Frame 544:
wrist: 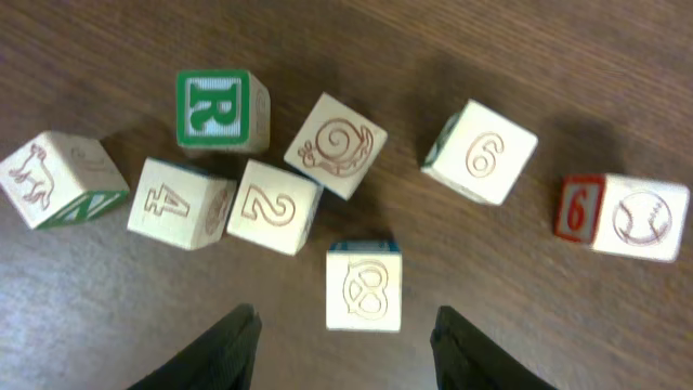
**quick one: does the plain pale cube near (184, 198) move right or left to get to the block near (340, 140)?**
right

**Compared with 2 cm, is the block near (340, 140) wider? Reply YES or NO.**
YES

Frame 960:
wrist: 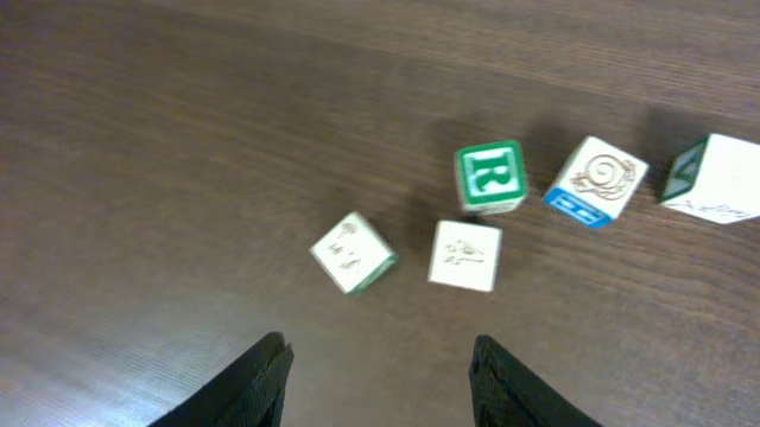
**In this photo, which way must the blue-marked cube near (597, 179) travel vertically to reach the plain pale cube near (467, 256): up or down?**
down

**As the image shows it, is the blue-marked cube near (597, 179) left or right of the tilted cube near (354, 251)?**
right

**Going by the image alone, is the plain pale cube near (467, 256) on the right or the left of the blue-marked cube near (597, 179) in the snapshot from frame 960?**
left

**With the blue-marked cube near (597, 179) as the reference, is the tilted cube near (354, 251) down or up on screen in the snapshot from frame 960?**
down

